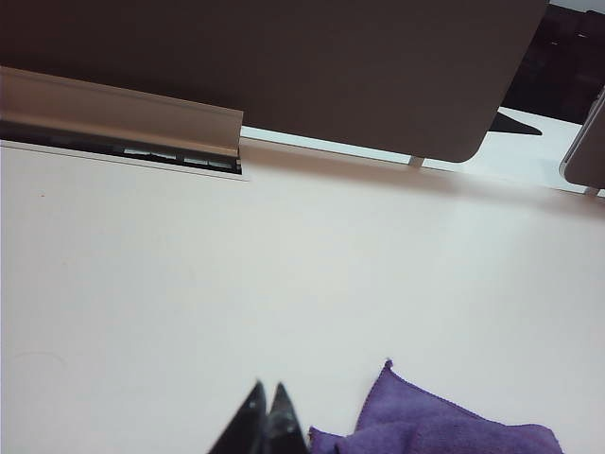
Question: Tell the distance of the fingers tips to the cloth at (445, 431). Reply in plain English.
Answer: Approximately 8.4 inches.

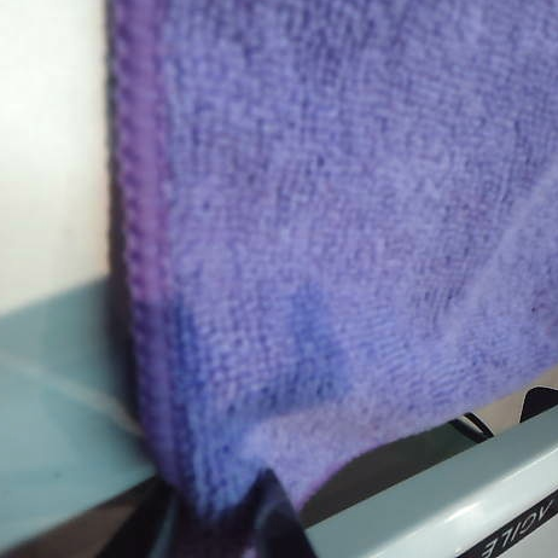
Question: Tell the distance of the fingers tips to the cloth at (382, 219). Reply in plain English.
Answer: Approximately 2.2 inches.

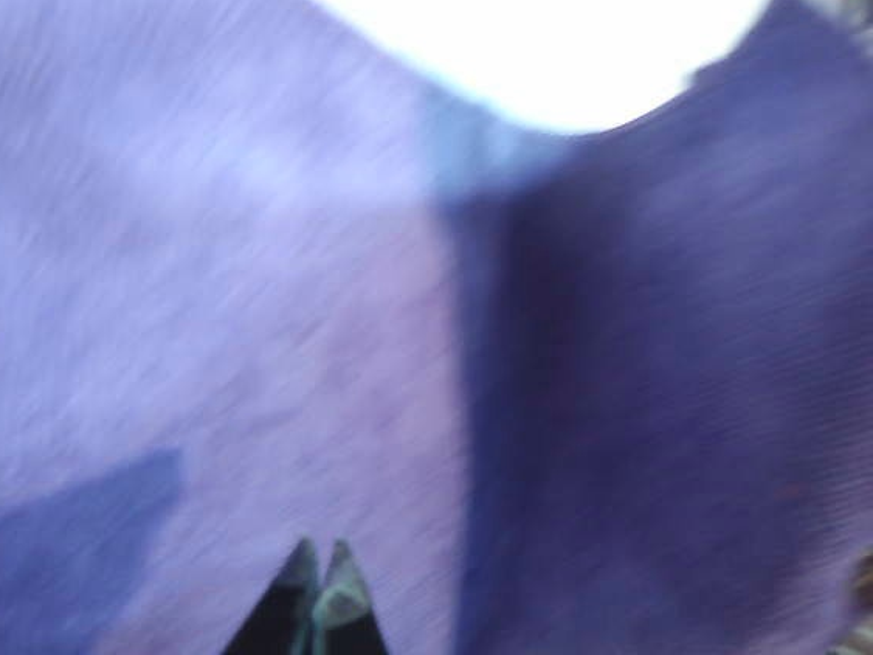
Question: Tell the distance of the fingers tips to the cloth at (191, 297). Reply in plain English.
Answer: Approximately 2.5 inches.

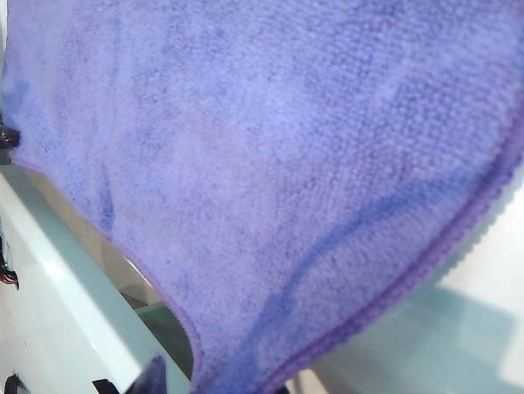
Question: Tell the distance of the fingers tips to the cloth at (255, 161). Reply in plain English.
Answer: Approximately 2.2 inches.

